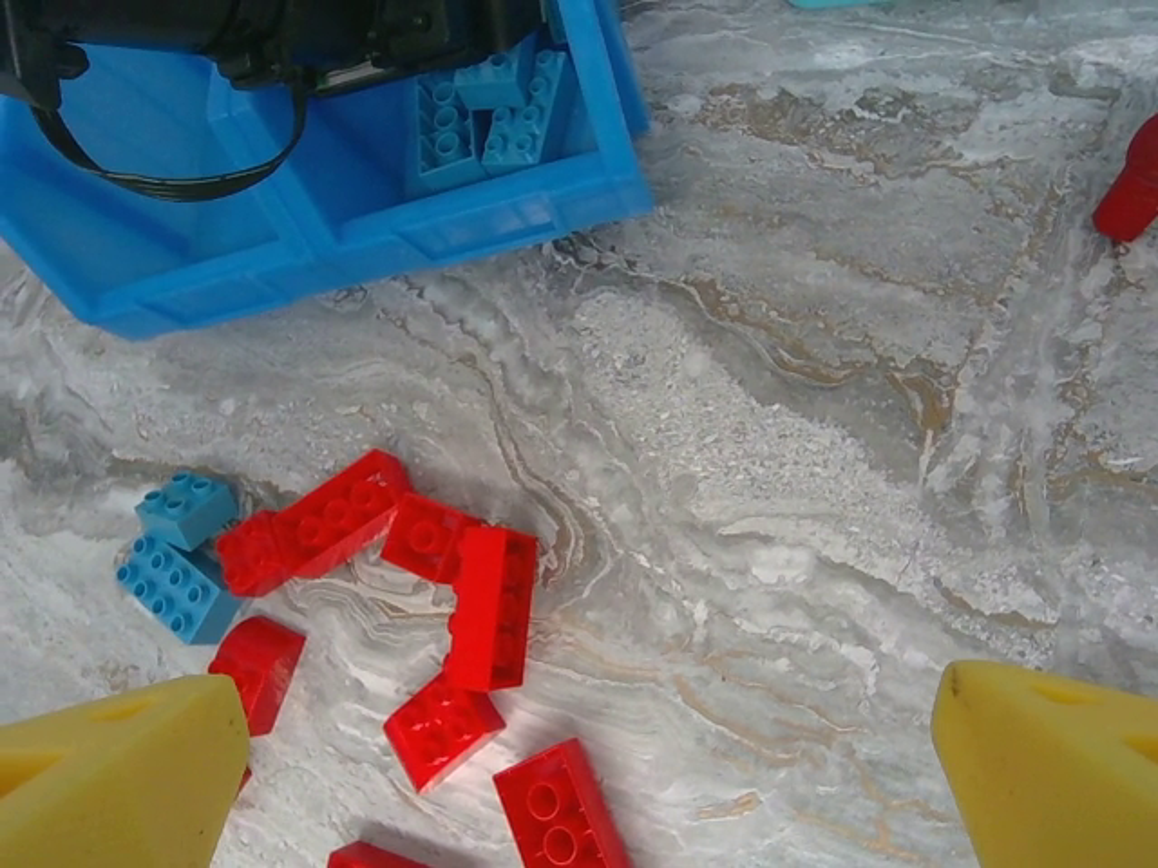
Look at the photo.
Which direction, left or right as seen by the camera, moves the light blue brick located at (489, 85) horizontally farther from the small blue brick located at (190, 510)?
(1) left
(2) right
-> 2
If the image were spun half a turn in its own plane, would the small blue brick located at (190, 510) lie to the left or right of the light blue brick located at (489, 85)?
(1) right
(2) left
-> 1
